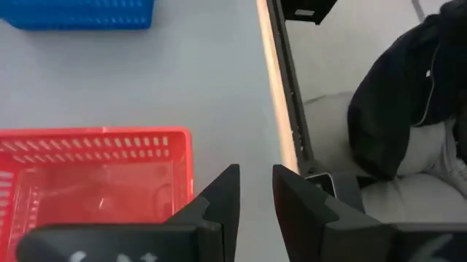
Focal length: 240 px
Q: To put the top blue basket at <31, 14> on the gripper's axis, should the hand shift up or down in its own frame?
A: Up.
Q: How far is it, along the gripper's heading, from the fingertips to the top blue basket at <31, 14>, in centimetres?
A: 13.3 cm.
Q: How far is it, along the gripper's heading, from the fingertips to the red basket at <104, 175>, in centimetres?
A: 8.1 cm.
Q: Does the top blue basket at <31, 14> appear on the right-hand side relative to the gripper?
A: No.
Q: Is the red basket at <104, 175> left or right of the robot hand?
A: Left.
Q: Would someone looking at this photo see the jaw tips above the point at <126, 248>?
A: Yes.
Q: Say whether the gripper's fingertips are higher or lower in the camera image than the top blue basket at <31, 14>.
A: Lower.
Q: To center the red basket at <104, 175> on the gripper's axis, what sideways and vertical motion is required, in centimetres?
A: 12.3 cm to the left; 4.7 cm down.
